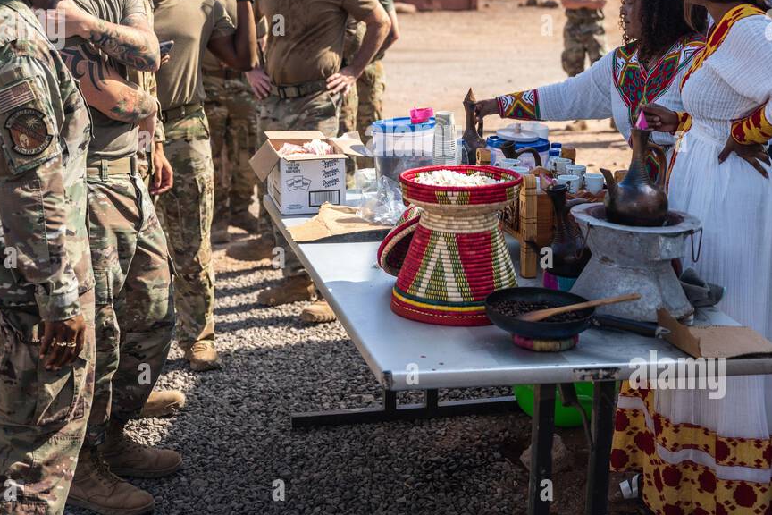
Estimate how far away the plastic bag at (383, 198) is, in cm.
368.4
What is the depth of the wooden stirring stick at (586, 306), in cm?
234.2
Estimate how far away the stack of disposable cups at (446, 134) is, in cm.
385.0
